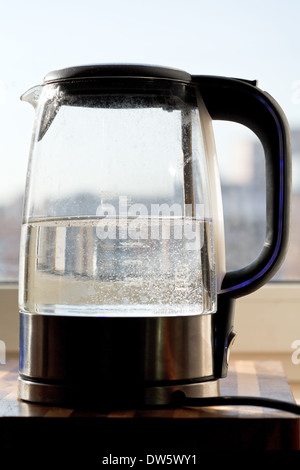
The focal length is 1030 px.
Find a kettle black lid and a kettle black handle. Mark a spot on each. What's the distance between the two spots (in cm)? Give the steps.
Kettle black lid: at (117, 72), depth ≈ 76.1 cm
Kettle black handle: at (277, 170), depth ≈ 77.5 cm
Difference across the image ≈ 14.0 cm
Depth difference = 77.5 − 76.1 = 1.4 cm
Distance = √(difference across the image² + depth difference²) = √(14.0² + 1.4²) = 14.1 cm
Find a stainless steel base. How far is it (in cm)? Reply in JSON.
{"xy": [114, 359], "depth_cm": 74.1}
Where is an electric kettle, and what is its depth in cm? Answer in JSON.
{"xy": [135, 232], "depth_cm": 75.8}
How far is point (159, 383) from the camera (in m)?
0.746
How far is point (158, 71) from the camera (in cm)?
76.5
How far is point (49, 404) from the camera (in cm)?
75.2
